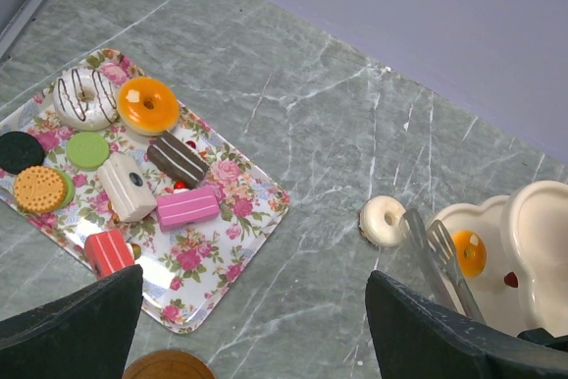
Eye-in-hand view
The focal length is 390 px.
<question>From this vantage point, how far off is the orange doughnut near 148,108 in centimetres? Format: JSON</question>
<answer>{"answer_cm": 44.3}</answer>
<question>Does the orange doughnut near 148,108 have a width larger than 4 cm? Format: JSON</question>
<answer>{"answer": true}</answer>
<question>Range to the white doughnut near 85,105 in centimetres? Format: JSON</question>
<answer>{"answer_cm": 41.1}</answer>
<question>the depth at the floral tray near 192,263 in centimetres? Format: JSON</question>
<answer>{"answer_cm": 43.5}</answer>
